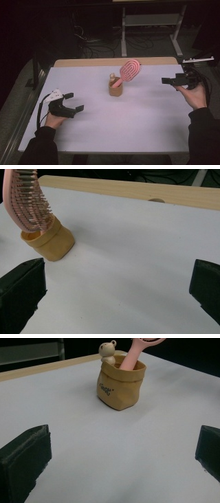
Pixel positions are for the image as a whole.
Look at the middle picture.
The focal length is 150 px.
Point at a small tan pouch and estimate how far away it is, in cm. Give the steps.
Location: (49, 241)
Edges: (35, 250), (61, 225)
Size in pixels = √((61 - 35)² + (250 - 225)²) = 36 px
Physical size ≈ 7.2 cm
Distance = focal length · physical size / size in pixels = 150 · 7.2 / 36 = 30.0 cm
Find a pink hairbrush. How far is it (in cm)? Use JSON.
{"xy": [25, 200], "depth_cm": 17.9}
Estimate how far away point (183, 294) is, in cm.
21.6
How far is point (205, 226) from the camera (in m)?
0.267
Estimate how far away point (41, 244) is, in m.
0.279
